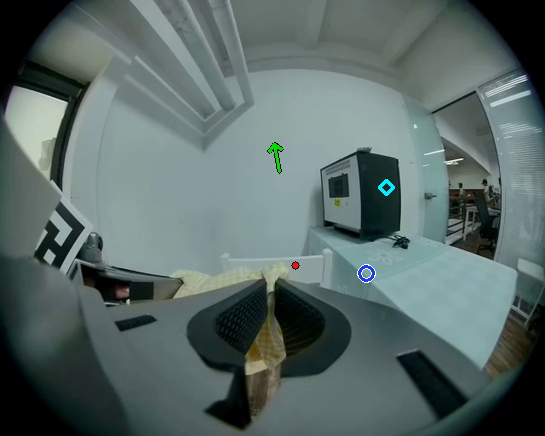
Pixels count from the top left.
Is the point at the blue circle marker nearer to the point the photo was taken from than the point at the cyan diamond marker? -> yes
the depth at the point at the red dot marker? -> 386 mm
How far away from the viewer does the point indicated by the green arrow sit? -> 1068 mm
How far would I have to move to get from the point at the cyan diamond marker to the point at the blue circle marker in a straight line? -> 535 mm
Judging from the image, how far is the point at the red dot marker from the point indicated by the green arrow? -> 1062 mm
